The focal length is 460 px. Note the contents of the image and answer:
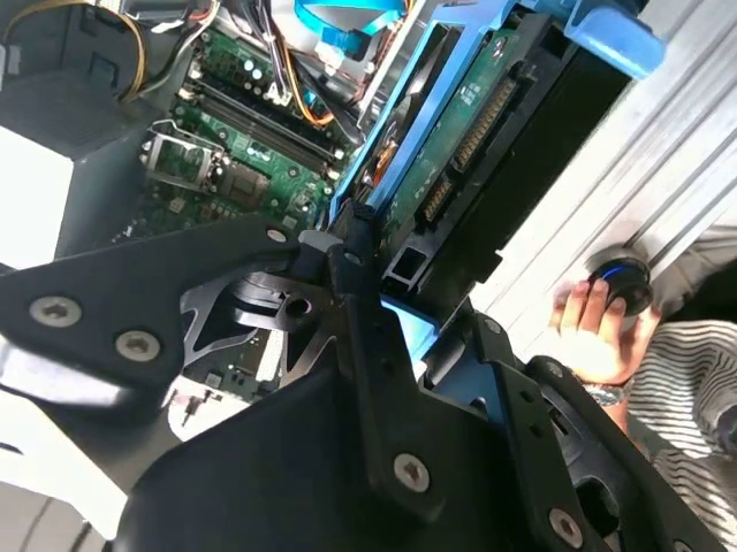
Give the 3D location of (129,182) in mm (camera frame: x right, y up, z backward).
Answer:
(-223, 87, -429)

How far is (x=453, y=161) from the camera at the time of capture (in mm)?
114

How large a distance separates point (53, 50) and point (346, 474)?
1.607ft

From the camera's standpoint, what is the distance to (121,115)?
392 mm

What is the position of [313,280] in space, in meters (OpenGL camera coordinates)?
(-0.013, -0.002, -0.116)

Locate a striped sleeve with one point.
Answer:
(691,392)

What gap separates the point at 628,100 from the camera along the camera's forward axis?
16.63 inches

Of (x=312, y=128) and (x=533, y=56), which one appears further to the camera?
(x=312, y=128)

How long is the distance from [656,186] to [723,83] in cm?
10.3

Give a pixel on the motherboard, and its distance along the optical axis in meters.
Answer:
(232, 128), 0.432 meters

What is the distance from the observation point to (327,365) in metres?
0.09

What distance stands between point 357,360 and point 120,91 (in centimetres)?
45.1

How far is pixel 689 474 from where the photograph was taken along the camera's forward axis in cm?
70.6

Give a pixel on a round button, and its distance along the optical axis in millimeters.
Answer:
(622, 289), 475 millimeters

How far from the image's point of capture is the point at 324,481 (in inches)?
2.53

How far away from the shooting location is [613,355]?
490mm

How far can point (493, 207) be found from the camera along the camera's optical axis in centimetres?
11.1

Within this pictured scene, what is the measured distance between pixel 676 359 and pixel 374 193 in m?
0.85

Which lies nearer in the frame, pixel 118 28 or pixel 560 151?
pixel 560 151

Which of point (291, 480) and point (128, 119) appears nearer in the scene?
point (291, 480)
